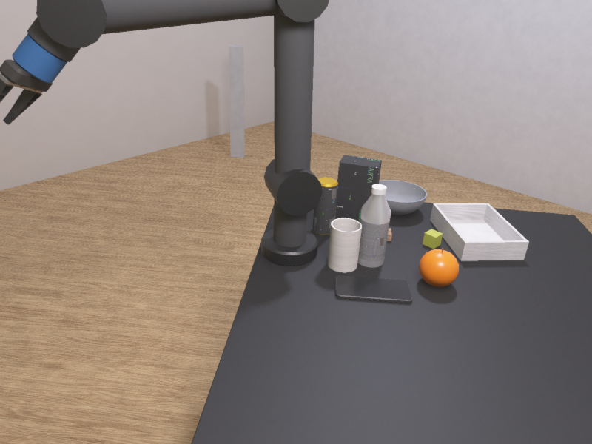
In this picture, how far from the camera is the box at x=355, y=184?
Around 47.6 inches.

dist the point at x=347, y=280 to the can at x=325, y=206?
Around 8.6 inches.

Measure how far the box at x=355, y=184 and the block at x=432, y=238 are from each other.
Around 8.8 inches.

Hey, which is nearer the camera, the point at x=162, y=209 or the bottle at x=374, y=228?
The bottle at x=374, y=228.

